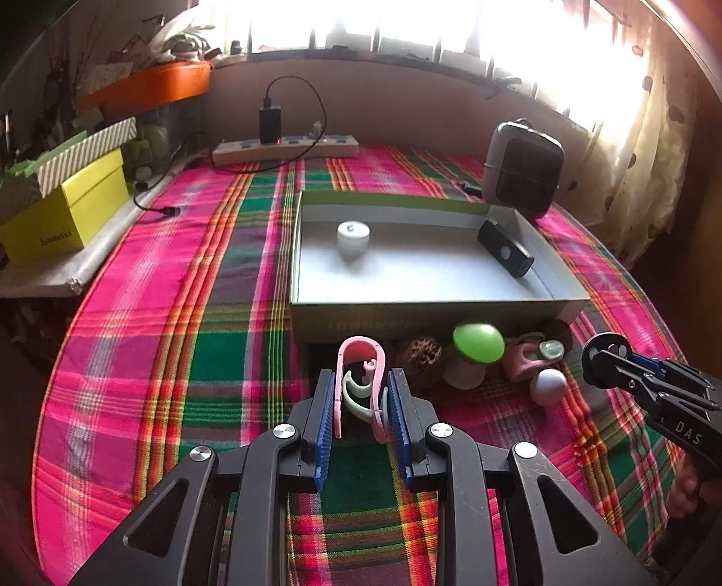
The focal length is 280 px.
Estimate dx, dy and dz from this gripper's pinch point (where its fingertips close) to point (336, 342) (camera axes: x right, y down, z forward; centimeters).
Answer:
(-1.5, -1.3, 4.2)

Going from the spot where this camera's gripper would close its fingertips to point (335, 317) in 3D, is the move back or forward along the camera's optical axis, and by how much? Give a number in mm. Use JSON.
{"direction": "forward", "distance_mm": 25}

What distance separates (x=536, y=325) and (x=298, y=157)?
38.9 cm

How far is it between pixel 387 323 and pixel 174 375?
138mm

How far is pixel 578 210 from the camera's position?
25.36 inches

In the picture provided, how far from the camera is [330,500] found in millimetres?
110

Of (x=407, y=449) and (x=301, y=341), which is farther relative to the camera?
(x=301, y=341)

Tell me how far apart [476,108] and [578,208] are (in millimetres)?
466

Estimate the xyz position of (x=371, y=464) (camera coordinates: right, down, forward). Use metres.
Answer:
(0.005, 0.080, 0.125)

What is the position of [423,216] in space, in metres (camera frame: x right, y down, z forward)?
(0.065, -0.094, 0.274)

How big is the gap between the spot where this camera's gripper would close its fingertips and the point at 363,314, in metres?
0.039

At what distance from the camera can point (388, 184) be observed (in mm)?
360

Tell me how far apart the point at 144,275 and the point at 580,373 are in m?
0.387

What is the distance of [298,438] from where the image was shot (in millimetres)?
74

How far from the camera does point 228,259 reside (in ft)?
0.720

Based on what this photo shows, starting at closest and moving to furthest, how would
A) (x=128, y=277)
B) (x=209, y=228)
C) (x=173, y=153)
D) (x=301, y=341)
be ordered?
(x=301, y=341) < (x=128, y=277) < (x=209, y=228) < (x=173, y=153)

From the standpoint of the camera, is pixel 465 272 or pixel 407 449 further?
pixel 465 272

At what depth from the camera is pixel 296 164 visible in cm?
39.7

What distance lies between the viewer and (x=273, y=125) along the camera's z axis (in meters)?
0.386

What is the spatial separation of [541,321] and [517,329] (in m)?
0.024

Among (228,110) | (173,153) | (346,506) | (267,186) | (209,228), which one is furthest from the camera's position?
(228,110)

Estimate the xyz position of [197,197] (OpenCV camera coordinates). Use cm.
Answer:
(-21.4, -14.3, 29.8)

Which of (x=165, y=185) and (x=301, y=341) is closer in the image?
(x=301, y=341)

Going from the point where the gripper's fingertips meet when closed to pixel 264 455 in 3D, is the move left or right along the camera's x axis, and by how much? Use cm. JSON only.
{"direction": "left", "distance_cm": 2.6}

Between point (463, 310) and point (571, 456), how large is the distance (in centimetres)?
12.9

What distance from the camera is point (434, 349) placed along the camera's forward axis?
0.149m

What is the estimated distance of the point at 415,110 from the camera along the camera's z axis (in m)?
0.502
